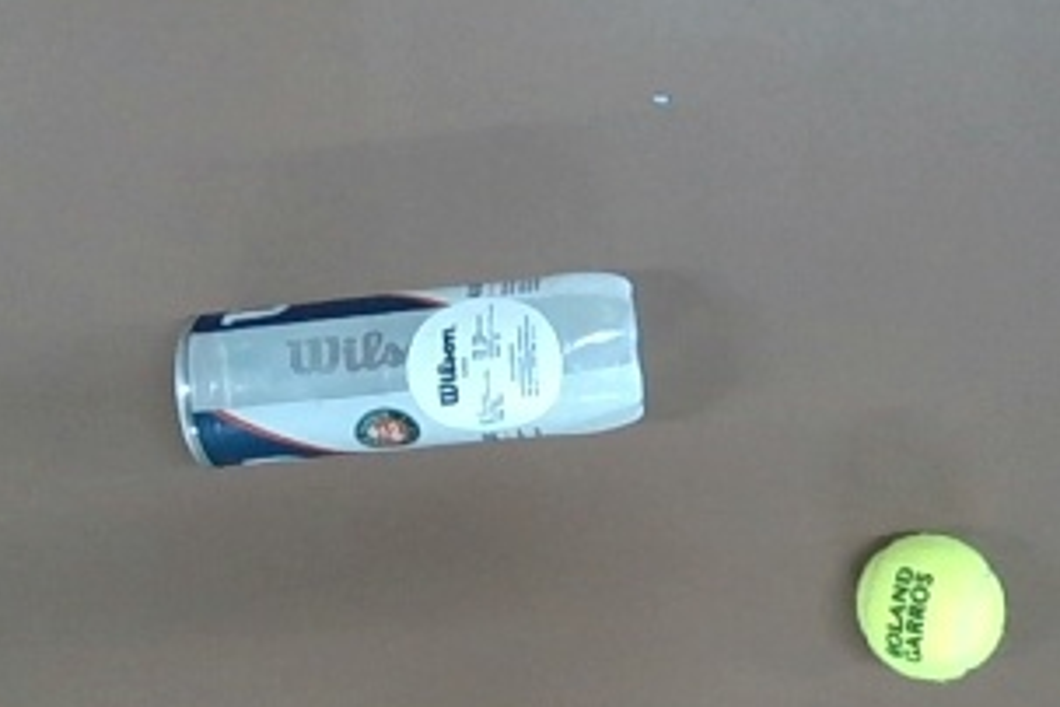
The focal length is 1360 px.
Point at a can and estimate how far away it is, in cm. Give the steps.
Position in the image: (414, 376)
Edge pixels: (172, 394), (639, 348)
Span in pixels = √((639 − 172)² + (394 − 348)²) = 469 px
Physical span ≈ 21.4 cm
Depth = focal length × physical span / span in pixels = 1360 × 21.4 / 469 = 62.1 cm
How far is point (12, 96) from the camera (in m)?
0.676
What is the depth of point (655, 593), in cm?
69.5
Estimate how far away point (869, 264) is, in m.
0.661
